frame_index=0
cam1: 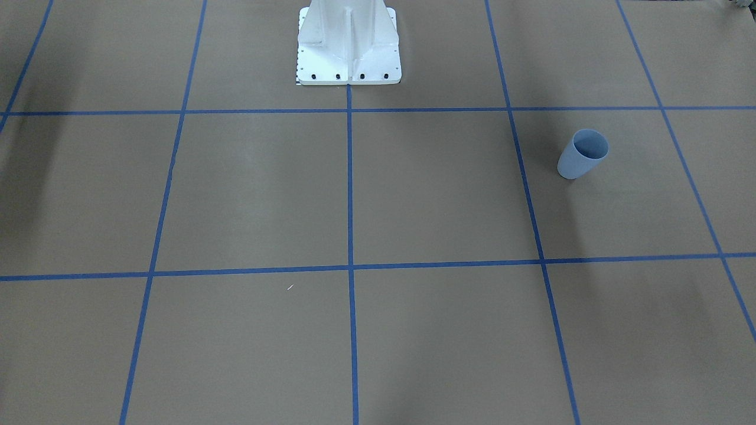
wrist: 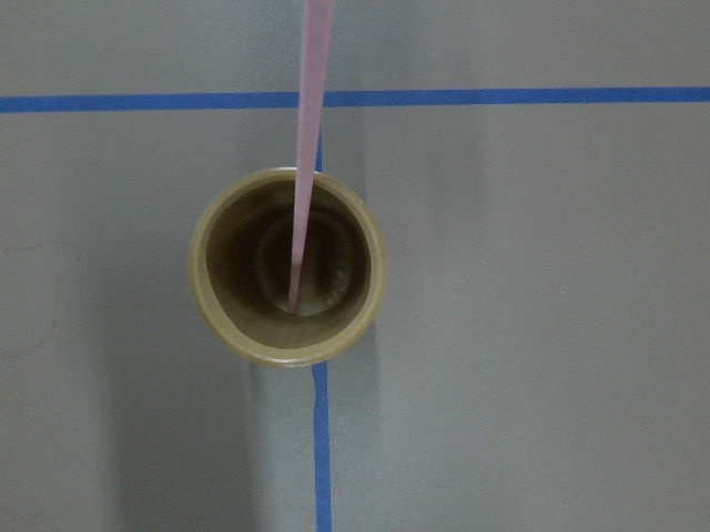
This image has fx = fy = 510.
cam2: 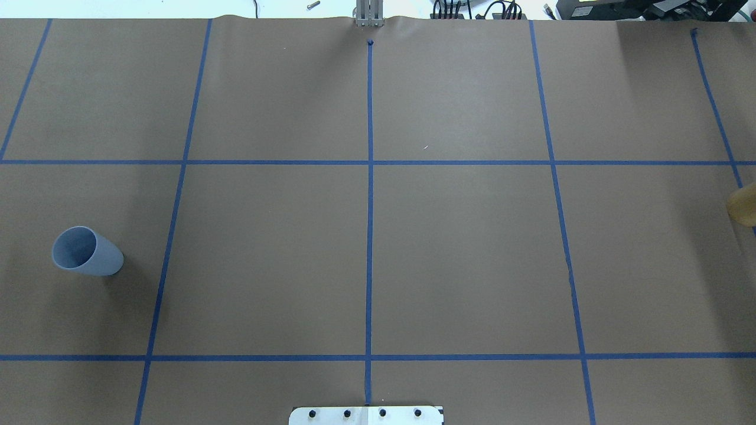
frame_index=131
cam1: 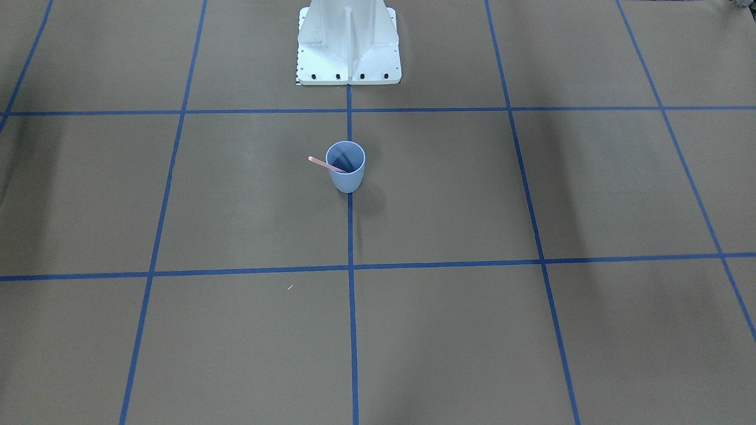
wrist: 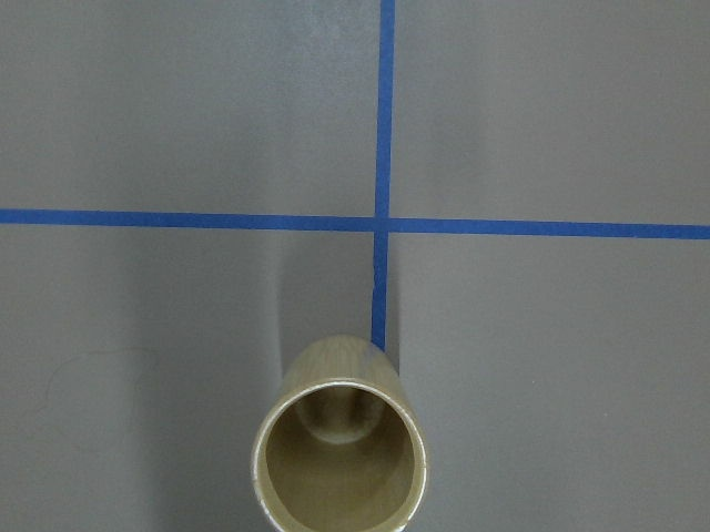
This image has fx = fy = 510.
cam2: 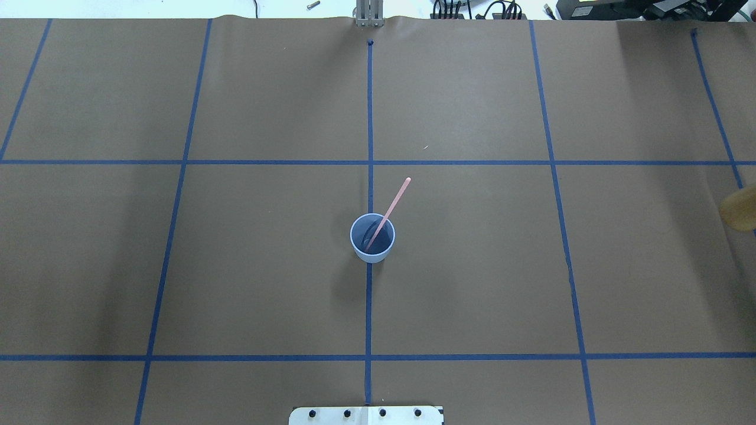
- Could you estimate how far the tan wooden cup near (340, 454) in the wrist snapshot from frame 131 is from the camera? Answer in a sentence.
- Its depth is about 332 mm.
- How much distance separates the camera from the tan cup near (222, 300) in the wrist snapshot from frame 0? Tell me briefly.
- Roughly 225 mm.
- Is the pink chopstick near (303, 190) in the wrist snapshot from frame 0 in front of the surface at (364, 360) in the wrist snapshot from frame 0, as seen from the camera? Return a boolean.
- True
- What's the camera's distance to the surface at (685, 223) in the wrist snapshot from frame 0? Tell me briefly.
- About 349 mm from the camera.
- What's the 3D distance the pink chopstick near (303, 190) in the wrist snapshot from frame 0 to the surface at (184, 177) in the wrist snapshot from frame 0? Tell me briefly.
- Around 160 mm, point to point.
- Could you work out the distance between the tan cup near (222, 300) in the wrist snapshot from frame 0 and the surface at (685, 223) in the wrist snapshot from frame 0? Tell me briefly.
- About 312 mm.
